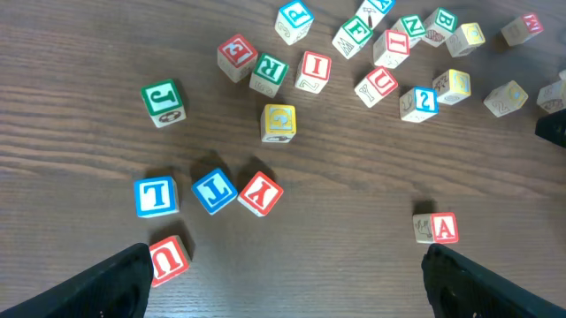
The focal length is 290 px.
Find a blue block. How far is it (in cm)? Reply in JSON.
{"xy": [215, 191], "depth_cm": 25.1}
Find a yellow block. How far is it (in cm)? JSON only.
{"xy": [278, 113], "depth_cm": 28.1}
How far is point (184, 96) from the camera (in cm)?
29.5
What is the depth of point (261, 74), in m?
0.29
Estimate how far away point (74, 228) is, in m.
0.25
